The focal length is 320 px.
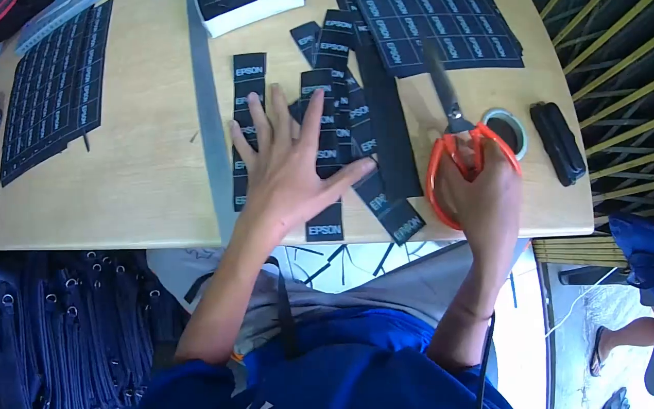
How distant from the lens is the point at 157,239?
325 millimetres

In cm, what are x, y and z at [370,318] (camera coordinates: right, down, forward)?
(7.7, 19.4, 51.5)

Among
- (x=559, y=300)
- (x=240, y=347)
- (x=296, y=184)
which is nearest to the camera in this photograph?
(x=296, y=184)

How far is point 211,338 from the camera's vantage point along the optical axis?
0.296 m

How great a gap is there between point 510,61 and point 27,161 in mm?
753

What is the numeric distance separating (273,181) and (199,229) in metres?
0.112

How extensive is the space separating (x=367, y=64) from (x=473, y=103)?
0.137m

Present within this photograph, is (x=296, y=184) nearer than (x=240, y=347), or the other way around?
(x=296, y=184)

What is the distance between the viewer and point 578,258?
0.792m

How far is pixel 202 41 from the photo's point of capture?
36.4 centimetres

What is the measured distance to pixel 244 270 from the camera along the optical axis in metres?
0.280

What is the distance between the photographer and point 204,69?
0.358 m

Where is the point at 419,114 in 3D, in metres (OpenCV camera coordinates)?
(0.105, -0.103, 0.340)

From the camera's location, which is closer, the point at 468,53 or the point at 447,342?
the point at 447,342

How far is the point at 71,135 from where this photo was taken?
349 mm

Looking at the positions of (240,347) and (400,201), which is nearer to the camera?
(400,201)

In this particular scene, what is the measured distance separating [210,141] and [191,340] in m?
0.225

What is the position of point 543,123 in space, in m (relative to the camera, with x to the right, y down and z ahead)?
(0.278, -0.111, 0.328)

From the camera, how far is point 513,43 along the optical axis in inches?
13.84

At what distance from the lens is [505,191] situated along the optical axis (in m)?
0.255

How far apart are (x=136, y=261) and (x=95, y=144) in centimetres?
48.0

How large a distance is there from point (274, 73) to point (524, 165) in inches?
12.47

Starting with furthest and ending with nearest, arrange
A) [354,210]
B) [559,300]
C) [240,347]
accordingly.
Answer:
[559,300] → [240,347] → [354,210]
